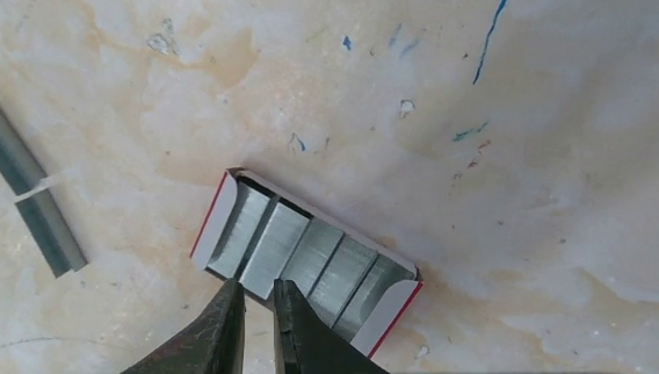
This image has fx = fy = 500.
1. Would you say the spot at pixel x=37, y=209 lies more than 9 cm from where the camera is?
yes
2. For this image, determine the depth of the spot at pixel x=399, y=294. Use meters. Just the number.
0.164
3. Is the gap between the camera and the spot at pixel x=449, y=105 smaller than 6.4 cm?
no
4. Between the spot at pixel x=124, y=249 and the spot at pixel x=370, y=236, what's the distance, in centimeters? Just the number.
10.0
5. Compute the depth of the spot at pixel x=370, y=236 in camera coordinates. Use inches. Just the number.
6.6
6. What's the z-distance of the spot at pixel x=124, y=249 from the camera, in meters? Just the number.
0.195
